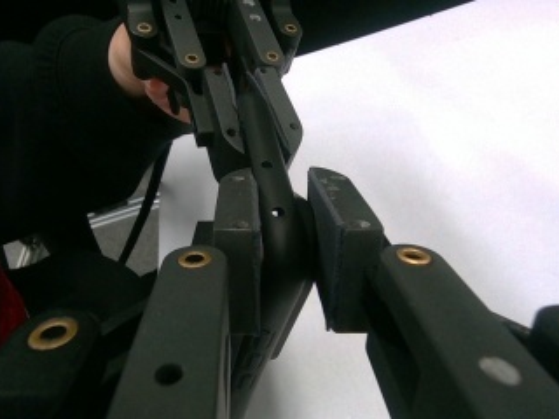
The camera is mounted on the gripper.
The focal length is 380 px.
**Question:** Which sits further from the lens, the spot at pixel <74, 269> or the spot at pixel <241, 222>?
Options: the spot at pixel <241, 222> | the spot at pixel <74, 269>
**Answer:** the spot at pixel <74, 269>

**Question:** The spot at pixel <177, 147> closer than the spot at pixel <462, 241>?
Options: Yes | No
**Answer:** No

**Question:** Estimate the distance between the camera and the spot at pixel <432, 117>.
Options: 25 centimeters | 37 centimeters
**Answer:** 37 centimeters

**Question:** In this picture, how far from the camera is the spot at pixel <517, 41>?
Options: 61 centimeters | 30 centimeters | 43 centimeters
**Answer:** 43 centimeters

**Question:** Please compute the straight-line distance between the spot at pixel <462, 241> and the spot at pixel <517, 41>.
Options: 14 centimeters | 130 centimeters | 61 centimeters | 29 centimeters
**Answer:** 29 centimeters

